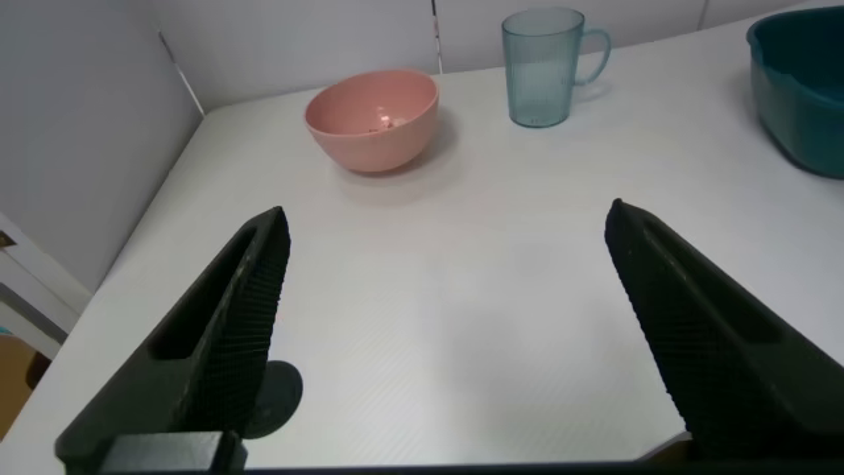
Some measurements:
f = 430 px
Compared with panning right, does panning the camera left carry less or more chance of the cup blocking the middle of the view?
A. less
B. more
A.
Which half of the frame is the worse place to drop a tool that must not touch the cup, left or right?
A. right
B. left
A.
